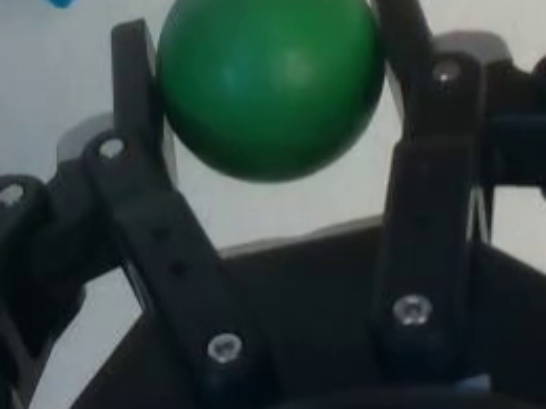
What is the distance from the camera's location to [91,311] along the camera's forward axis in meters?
0.522

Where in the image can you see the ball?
(271, 63)

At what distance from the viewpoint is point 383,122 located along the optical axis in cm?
48.0

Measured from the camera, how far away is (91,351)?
53.2 centimetres

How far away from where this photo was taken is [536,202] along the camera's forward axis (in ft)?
1.647

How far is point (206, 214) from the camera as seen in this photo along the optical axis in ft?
1.623

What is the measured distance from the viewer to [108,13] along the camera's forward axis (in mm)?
446
